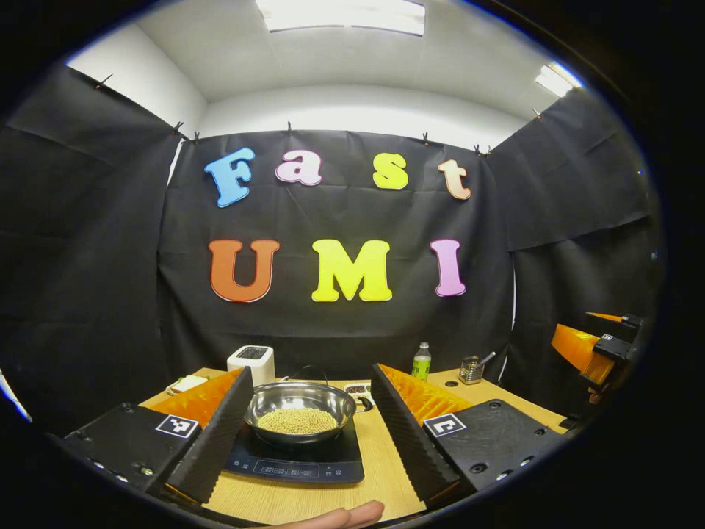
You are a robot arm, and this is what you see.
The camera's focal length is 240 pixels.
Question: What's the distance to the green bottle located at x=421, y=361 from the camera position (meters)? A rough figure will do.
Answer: 0.66

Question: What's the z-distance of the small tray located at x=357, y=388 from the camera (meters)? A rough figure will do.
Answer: 0.69

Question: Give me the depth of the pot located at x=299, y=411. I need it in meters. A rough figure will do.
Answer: 0.44

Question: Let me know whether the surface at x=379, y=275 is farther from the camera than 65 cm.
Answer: yes

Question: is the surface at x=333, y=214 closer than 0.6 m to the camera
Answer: no

